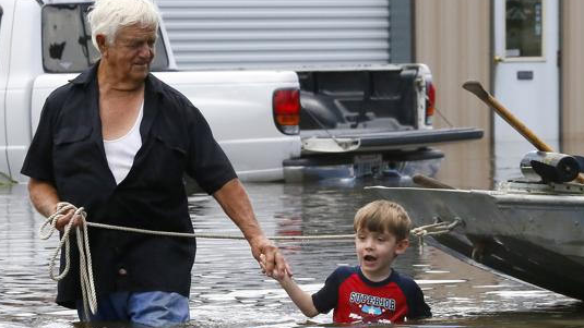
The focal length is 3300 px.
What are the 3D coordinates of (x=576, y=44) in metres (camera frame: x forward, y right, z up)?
(43.45, 3.76, 1.58)

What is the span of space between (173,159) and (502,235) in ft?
7.55

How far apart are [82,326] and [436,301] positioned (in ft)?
9.65

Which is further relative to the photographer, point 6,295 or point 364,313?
point 6,295

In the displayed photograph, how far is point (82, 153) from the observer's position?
37.6 ft

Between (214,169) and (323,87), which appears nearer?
(214,169)

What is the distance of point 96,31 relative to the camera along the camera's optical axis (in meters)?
11.4

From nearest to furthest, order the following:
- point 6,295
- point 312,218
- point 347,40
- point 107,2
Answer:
point 107,2, point 6,295, point 312,218, point 347,40

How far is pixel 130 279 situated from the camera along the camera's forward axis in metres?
11.6

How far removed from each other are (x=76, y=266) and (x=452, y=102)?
99.3ft

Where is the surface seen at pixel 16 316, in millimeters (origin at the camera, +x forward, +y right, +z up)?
(14366, -1199, -666)

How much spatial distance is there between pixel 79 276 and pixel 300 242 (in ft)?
28.1

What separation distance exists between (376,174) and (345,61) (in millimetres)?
13744

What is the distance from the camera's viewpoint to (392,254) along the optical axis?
12.5 meters

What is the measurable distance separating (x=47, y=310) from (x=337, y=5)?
2831 centimetres

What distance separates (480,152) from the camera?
3986 centimetres

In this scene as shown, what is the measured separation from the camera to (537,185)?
13417 millimetres

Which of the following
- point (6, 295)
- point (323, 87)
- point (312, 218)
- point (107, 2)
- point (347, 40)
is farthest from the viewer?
point (347, 40)

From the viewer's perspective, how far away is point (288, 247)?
65.3ft

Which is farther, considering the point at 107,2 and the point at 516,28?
the point at 516,28

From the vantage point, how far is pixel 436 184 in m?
14.6

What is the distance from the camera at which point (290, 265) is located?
18095mm

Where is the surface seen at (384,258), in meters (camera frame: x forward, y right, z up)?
(12.46, 0.35, -0.36)
